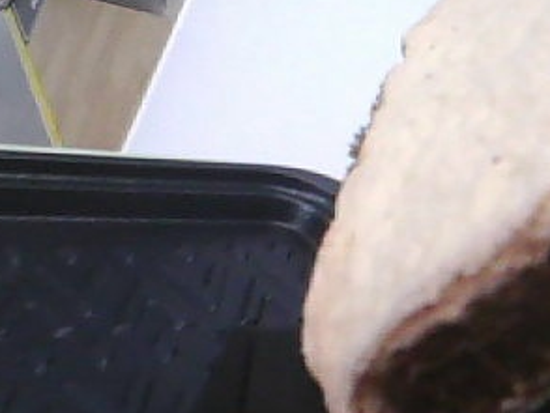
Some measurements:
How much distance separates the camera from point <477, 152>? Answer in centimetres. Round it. 9cm.
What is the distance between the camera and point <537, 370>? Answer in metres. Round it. 0.08m.
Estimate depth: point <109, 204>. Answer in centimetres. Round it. 22cm.
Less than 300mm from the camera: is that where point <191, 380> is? Yes.
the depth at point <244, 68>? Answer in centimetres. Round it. 50cm.
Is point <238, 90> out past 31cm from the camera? Yes.
